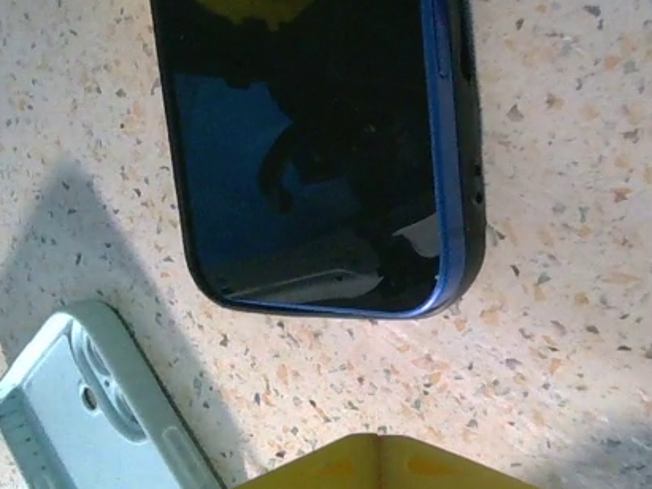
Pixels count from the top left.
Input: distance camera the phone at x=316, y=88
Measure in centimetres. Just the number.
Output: 12.5
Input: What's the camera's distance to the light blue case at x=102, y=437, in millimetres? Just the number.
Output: 197
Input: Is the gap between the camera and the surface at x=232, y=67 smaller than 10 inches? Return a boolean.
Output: True
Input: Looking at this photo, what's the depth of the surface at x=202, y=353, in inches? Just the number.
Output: 6.7
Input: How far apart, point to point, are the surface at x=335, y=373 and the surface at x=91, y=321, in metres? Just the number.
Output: 0.075
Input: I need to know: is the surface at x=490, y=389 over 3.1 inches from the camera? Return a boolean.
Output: True
